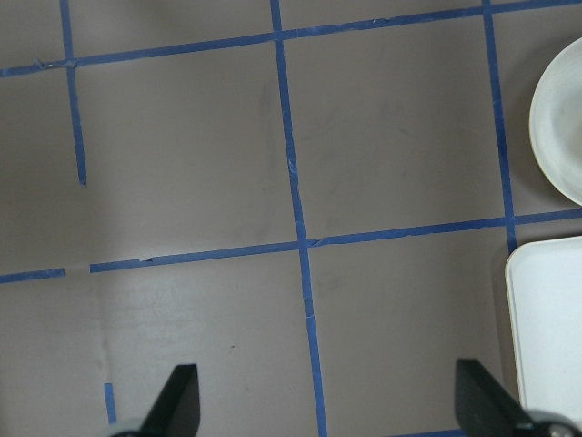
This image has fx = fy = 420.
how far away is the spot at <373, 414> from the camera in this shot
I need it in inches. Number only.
19.4

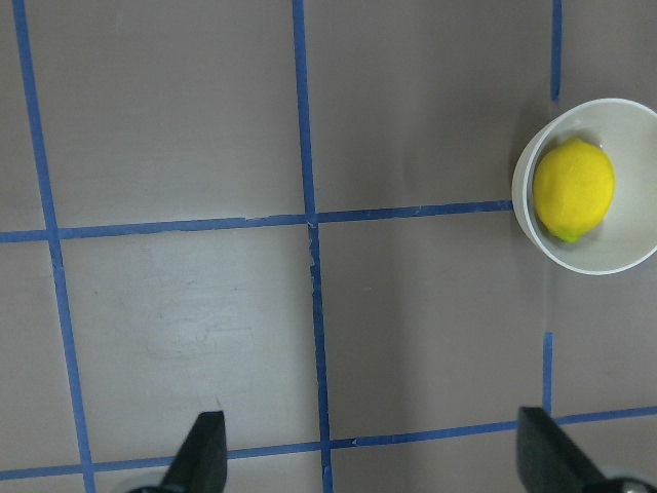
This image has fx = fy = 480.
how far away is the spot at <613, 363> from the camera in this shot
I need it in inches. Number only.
20.1

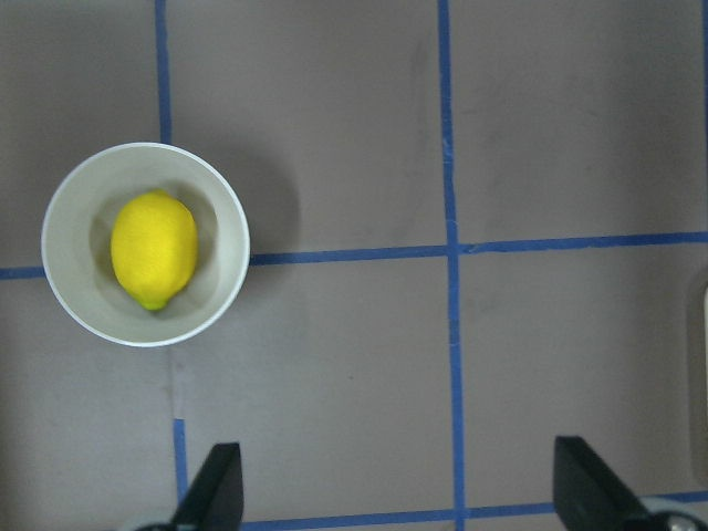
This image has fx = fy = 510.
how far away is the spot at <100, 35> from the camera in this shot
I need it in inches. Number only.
17.3

